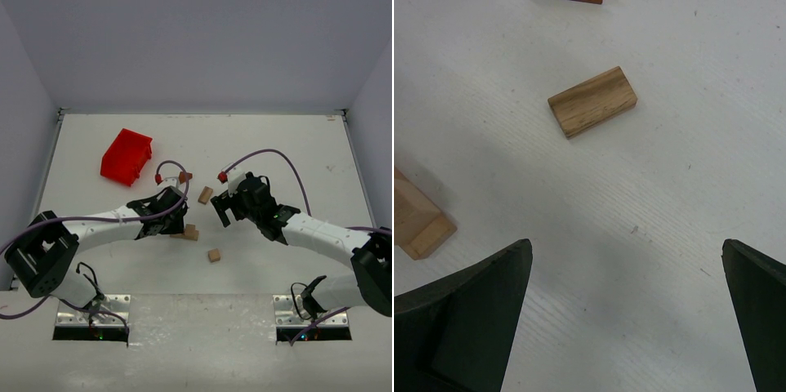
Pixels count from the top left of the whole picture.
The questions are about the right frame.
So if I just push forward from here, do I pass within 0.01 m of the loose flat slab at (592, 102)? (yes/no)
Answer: no
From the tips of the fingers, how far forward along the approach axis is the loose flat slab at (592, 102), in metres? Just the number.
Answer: 0.12
